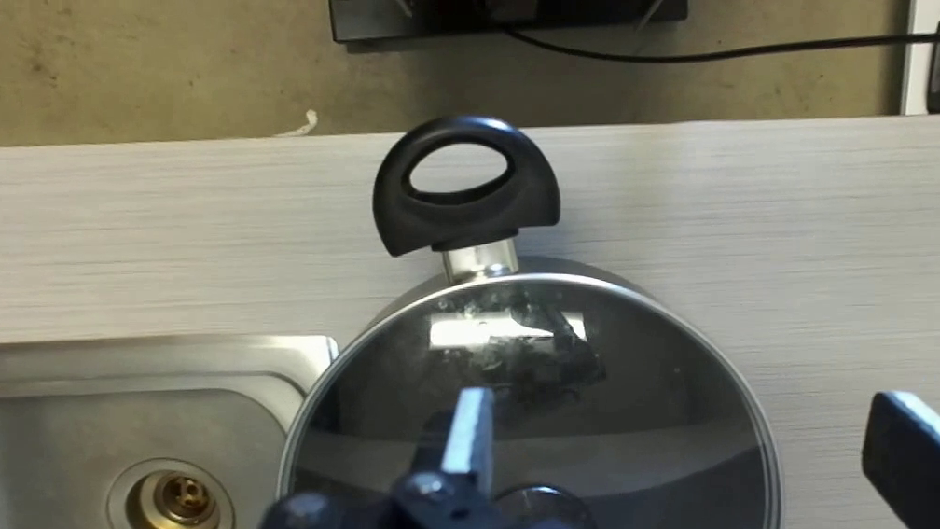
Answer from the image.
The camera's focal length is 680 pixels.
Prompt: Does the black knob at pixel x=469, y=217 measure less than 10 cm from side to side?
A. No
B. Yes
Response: B

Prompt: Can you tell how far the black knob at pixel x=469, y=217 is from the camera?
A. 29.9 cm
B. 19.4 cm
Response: A

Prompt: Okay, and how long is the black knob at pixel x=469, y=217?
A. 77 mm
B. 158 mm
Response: A

